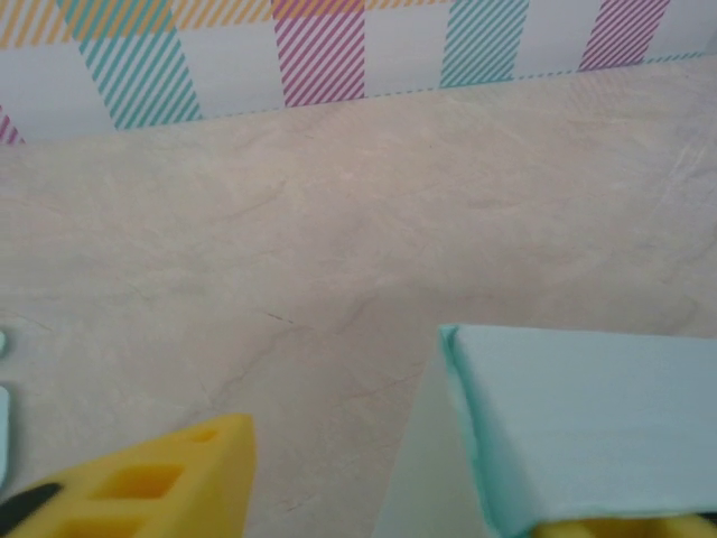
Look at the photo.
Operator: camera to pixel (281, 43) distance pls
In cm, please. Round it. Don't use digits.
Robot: Forty-two centimetres.
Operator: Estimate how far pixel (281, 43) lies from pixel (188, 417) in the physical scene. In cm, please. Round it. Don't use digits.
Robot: Thirty-five centimetres.
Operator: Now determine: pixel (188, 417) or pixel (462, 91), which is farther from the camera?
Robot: Pixel (462, 91).
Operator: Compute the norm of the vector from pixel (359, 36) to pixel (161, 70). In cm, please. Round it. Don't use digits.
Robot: Nineteen centimetres.
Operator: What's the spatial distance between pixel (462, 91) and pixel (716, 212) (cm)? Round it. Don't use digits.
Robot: Twenty-six centimetres.
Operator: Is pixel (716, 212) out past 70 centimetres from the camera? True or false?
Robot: False.
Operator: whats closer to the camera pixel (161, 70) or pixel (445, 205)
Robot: Pixel (445, 205).
